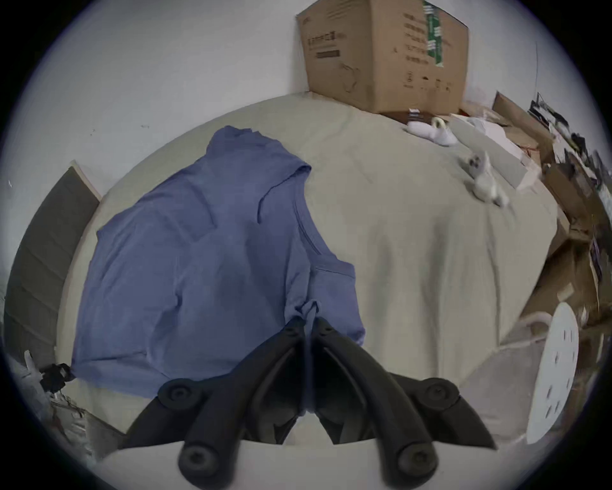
Q: How far away from the viewer does the point at (415, 177) sit? Tell me briefly.
A: It's about 25 cm away.
Q: How far away from the viewer does the point at (355, 216) sit? Tell me briefly.
A: It's about 22 cm away.
Q: How far away from the viewer does the point at (307, 137) sit? Tell me briefly.
A: It's about 36 cm away.
Q: How far away from the viewer does the point at (337, 386) sit? Tell me briefly.
A: It's about 6 cm away.
Q: How far away from the viewer does the point at (186, 241) sit? Tell me briefly.
A: It's about 21 cm away.
Q: How far away from the viewer does the point at (394, 286) sit? Tell me briefly.
A: It's about 16 cm away.
Q: How far would I have to move to get from the point at (415, 177) to the point at (232, 237) in a straight line? Tell me briefly.
A: I get 29 cm.
Q: The point at (232, 237) is how far from the camera? Tell me briefly.
A: It's roughly 21 cm from the lens.
